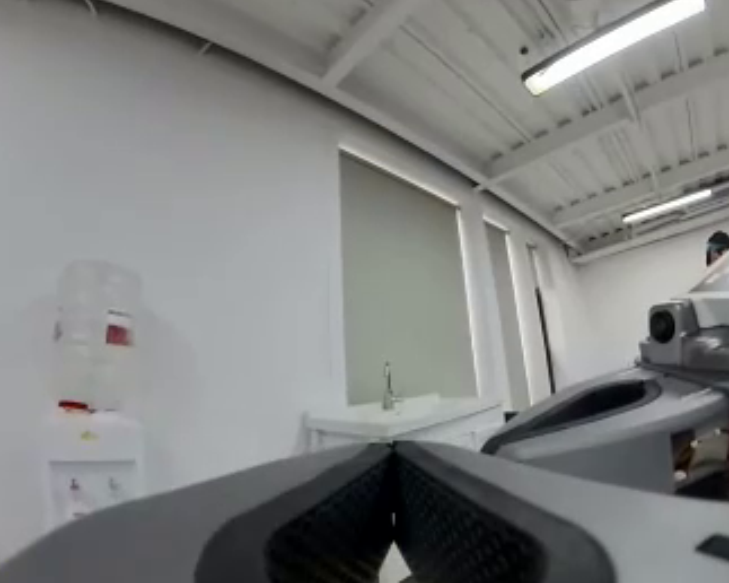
Compare the depth of pixel [299, 331] and pixel [362, 190]; which is closer to the camera?
1) pixel [299, 331]
2) pixel [362, 190]
1
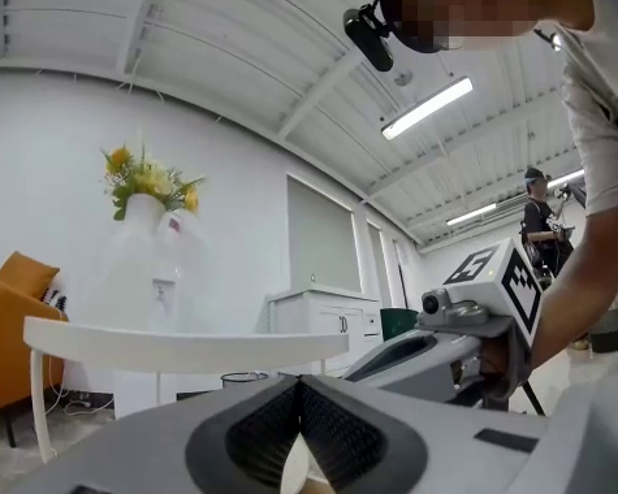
Compare the depth of pixel [423, 260] and pixel [240, 290]; which is closer to the camera?
1) pixel [423, 260]
2) pixel [240, 290]
2
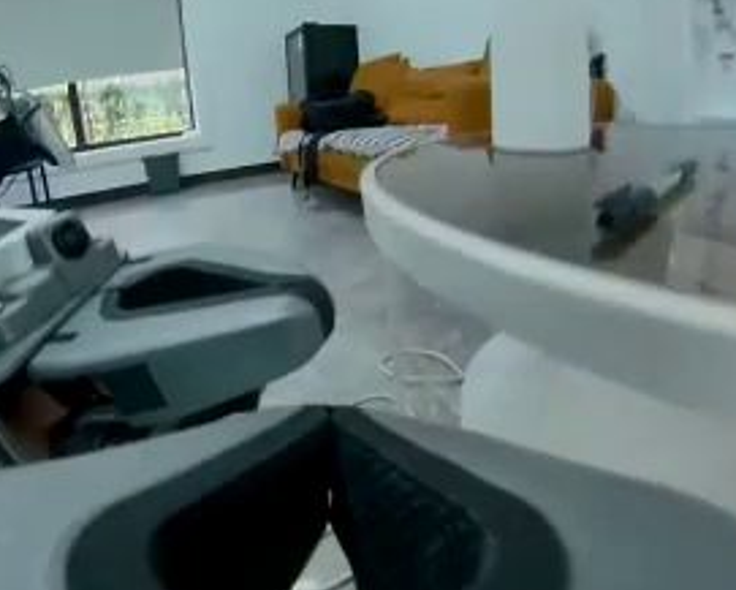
Compare the depth of pixel [202, 80] and pixel [368, 395]; which is closer to the camera?
1) pixel [368, 395]
2) pixel [202, 80]
1
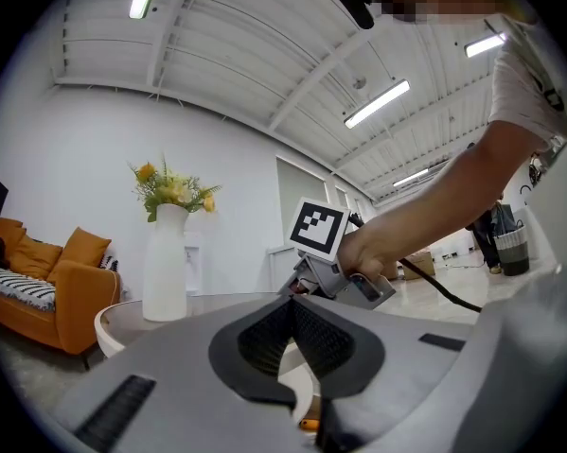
Compare the depth of pixel [261, 235] and pixel [167, 179]; which is closer to the camera?
1) pixel [167, 179]
2) pixel [261, 235]
1
